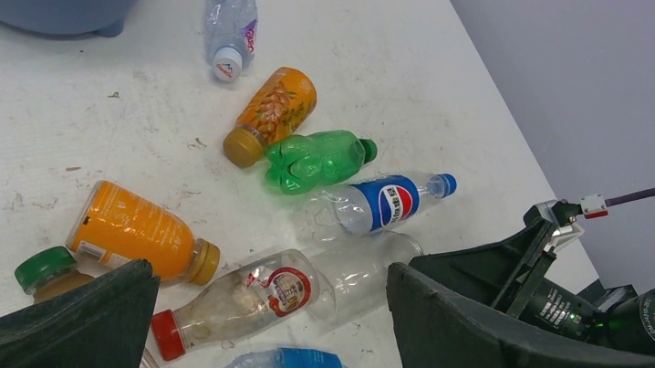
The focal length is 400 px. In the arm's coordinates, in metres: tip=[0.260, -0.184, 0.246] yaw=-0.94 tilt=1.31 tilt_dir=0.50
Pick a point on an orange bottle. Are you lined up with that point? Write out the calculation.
Orange bottle: pixel (127, 228)
Going straight down, the gripper lands at: (171, 331)
Gap right in the picture ≈ -0.046 m
Gap up in the picture ≈ 0.071 m
Picture right, in the arm's axes = (cos(yaw), sin(yaw)) = (cos(-0.94), sin(-0.94)) = (0.590, -0.808)
Picture up, in the arm's axes = (-sin(yaw), cos(yaw)) = (0.808, 0.590)
Move = gap right · picture right + gap up · picture up = -0.046 · (0.590, -0.808) + 0.071 · (0.808, 0.590) = (0.030, 0.079) m
Target = tip + move = (0.260, -0.184) + (0.030, 0.079) = (0.290, -0.105) m
Length of the move = √(0.030² + 0.079²) = 0.085 m
Lined up (within 0.02 m)? 0.085 ≥ 0.02, so no
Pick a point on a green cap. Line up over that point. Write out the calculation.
Green cap: pixel (52, 260)
Going straight down, the gripper lands at: (171, 331)
Gap right in the picture ≈ -0.093 m
Gap up in the picture ≈ 0.044 m
Picture right, in the arm's axes = (cos(yaw), sin(yaw)) = (cos(-0.94), sin(-0.94)) = (0.590, -0.808)
Picture up, in the arm's axes = (-sin(yaw), cos(yaw)) = (0.808, 0.590)
Move = gap right · picture right + gap up · picture up = -0.093 · (0.590, -0.808) + 0.044 · (0.808, 0.590) = (-0.019, 0.101) m
Target = tip + move = (0.260, -0.184) + (-0.019, 0.101) = (0.241, -0.083) m
Length of the move = √((-0.019)² + 0.101²) = 0.103 m
Lined up already (within 0.02 m)? 0.103 ≥ 0.02, so no
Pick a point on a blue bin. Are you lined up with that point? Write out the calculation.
Blue bin: pixel (52, 17)
Going straight down, the gripper lands at: (171, 331)
Gap right in the picture ≈ -0.140 m
Gap up in the picture ≈ 0.269 m
Picture right, in the arm's axes = (cos(yaw), sin(yaw)) = (cos(-0.94), sin(-0.94)) = (0.590, -0.808)
Picture up, in the arm's axes = (-sin(yaw), cos(yaw)) = (0.808, 0.590)
Move = gap right · picture right + gap up · picture up = -0.140 · (0.590, -0.808) + 0.269 · (0.808, 0.590) = (0.135, 0.272) m
Target = tip + move = (0.260, -0.184) + (0.135, 0.272) = (0.395, 0.088) m
Length of the move = √(0.135² + 0.272²) = 0.304 m
Lined up (within 0.02 m)? 0.304 ≥ 0.02, so no
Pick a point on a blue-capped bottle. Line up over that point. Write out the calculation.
Blue-capped bottle: pixel (363, 207)
Going straight down, the gripper lands at: (171, 331)
Gap right in the picture ≈ 0.178 m
Gap up in the picture ≈ 0.134 m
Picture right, in the arm's axes = (cos(yaw), sin(yaw)) = (cos(-0.94), sin(-0.94)) = (0.590, -0.808)
Picture up, in the arm's axes = (-sin(yaw), cos(yaw)) = (0.808, 0.590)
Move = gap right · picture right + gap up · picture up = 0.178 · (0.590, -0.808) + 0.134 · (0.808, 0.590) = (0.213, -0.065) m
Target = tip + move = (0.260, -0.184) + (0.213, -0.065) = (0.473, -0.249) m
Length of the move = √(0.213² + (-0.065)²) = 0.223 m
Lined up already (within 0.02 m)? 0.223 ≥ 0.02, so no
